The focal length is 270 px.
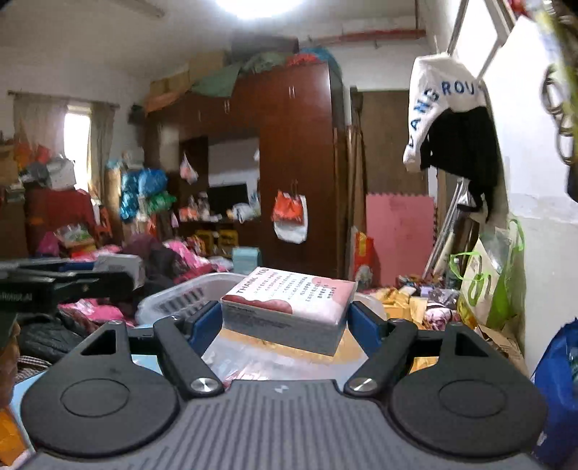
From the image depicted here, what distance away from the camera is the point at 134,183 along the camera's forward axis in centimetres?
308.8

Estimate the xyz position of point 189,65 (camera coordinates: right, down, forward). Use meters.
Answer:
(-1.275, -2.325, 2.849)

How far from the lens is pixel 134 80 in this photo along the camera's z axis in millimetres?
3234

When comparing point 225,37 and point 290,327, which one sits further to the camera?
point 225,37

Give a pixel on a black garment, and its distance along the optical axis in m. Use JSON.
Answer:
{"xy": [466, 159], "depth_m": 0.972}

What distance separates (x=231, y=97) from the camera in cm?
267.5

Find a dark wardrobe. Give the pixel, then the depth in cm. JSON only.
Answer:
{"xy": [293, 163], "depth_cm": 252.8}

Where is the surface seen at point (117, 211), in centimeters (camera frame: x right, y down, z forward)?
(-228.0, -41.2, 312.1)

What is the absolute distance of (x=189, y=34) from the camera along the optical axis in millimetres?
2486

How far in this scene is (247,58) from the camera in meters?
2.55

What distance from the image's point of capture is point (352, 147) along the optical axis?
2645 mm

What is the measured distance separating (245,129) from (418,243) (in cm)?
218.7

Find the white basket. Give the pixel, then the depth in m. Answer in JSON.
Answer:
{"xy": [173, 302], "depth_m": 0.364}

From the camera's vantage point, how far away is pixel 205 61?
8.989 feet

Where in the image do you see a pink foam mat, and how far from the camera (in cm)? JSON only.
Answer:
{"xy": [399, 235], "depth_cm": 262.1}

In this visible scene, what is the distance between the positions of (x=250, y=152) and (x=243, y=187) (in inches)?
18.36

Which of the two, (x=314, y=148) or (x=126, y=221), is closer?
(x=314, y=148)

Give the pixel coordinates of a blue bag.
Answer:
[556,383]

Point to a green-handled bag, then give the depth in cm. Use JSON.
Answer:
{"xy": [488, 286], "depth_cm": 69.9}

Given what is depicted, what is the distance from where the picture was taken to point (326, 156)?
7.845 ft

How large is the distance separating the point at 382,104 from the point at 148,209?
9.778 feet

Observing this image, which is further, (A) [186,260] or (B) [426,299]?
(A) [186,260]

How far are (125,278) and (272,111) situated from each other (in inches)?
106.87
